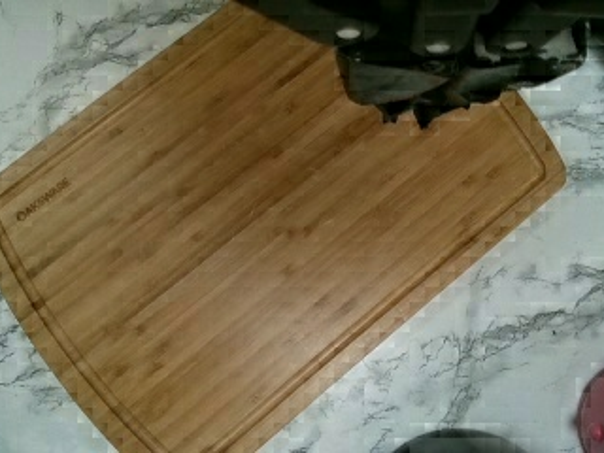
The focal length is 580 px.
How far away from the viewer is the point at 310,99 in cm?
47.8

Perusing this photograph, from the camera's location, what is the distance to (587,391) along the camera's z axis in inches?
17.88

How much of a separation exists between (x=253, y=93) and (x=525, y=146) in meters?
0.225

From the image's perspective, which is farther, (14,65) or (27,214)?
(14,65)

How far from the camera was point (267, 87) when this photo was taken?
480 mm

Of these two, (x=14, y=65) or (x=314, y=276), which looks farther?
(x=14, y=65)

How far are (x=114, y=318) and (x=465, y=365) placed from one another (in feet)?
0.902

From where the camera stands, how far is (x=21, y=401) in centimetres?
44.7

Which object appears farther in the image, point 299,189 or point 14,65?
point 14,65

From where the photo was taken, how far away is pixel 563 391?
45.4 cm

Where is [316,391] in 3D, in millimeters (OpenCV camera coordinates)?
(11, 126, 445)

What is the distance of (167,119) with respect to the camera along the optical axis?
1.561 ft

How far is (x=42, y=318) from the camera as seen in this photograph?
0.453 m

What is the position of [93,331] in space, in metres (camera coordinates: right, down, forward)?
(-0.160, 0.080, 0.450)

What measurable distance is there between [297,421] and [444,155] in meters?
0.238

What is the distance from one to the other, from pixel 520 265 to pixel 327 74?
0.221 m

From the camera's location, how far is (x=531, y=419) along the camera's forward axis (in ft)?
1.477

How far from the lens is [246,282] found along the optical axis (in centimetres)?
45.2

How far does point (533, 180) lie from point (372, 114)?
139 millimetres

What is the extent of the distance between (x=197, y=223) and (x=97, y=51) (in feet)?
0.598

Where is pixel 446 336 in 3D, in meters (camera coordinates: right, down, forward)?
(0.114, 0.087, 0.462)
